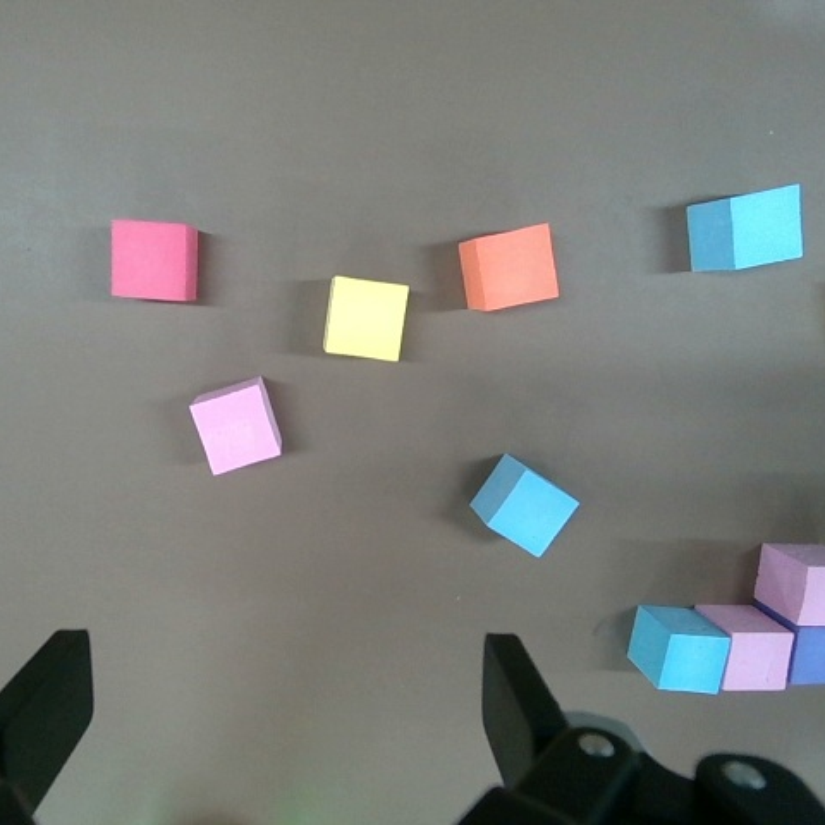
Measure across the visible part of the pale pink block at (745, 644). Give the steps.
True size ≈ 8.1 cm
Edges: (745, 605), (745, 690)
Apparent size = 690 - 605 = 85 px
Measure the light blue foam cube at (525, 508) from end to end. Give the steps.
True size ≈ 7.9 cm
Edges: (485, 481), (559, 531)
Apparent size = sqrt((559 - 485)^2 + (531 - 481)^2) = 89 px
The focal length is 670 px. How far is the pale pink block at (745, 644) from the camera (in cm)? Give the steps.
Depth = focal length * true size / apparent size = 670 * 8.1 / 85 = 63.8 cm
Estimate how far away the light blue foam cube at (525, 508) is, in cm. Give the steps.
Depth = focal length * true size / apparent size = 670 * 7.9 / 89 = 59.5 cm
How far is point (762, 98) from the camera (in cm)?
58.9
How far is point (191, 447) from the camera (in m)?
0.617
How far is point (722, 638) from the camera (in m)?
0.622
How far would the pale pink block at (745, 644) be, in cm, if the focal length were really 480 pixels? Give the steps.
Depth = focal length * true size / apparent size = 480 * 8.1 / 85 = 45.7 cm
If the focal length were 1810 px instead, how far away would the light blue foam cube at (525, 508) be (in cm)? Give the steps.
Depth = focal length * true size / apparent size = 1810 * 7.9 / 89 = 160.7 cm
